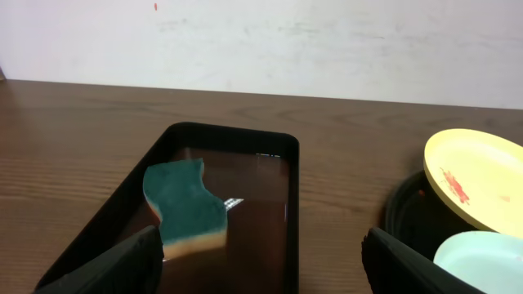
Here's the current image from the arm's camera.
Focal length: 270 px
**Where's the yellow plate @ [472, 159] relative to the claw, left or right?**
Right

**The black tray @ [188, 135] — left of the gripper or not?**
Yes

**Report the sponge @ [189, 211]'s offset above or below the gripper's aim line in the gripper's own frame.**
10.2 cm down

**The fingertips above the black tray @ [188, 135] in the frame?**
No

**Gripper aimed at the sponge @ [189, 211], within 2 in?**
No

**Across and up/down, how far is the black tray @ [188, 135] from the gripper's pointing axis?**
11.2 cm to the left, 8.4 cm down

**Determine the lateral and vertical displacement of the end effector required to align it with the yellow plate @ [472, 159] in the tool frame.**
30.3 cm to the right, 11.2 cm down

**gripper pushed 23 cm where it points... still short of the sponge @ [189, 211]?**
No

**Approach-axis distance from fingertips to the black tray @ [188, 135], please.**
29.0 cm

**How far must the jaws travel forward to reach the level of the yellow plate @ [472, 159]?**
26.5 cm

